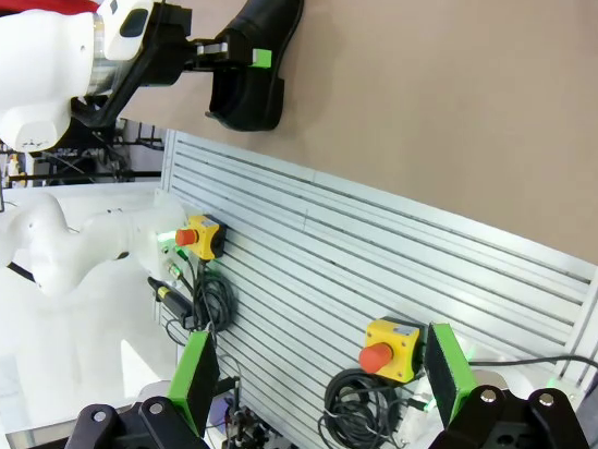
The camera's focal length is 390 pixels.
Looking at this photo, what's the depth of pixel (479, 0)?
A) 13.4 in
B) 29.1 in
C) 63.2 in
A)

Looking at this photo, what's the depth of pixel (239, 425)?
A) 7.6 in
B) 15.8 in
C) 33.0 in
C)

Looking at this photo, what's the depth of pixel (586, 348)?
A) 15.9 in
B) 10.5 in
A)

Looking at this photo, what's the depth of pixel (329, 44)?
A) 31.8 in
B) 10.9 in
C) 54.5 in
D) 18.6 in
D)

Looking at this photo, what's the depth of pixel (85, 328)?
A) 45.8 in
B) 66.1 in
A)

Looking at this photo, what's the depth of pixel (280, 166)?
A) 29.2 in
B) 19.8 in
A)

